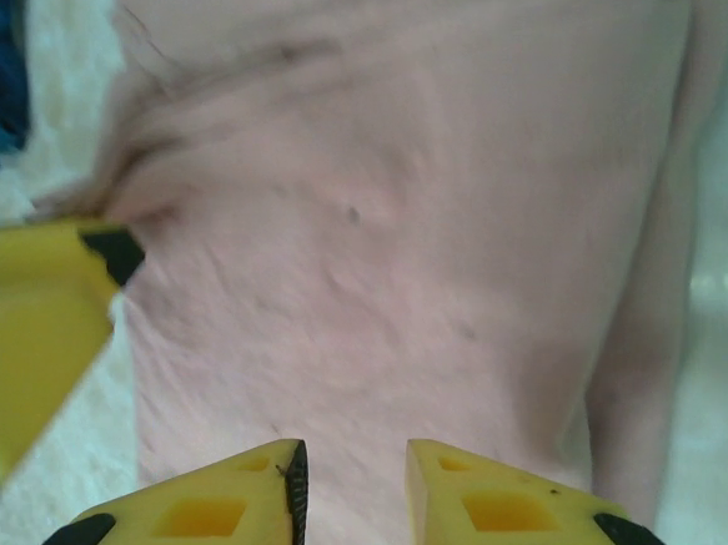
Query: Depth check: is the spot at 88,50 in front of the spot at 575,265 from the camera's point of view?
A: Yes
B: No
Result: B
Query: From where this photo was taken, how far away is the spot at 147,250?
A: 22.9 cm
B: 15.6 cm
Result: A
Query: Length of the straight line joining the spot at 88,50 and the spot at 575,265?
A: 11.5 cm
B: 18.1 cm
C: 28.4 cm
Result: C
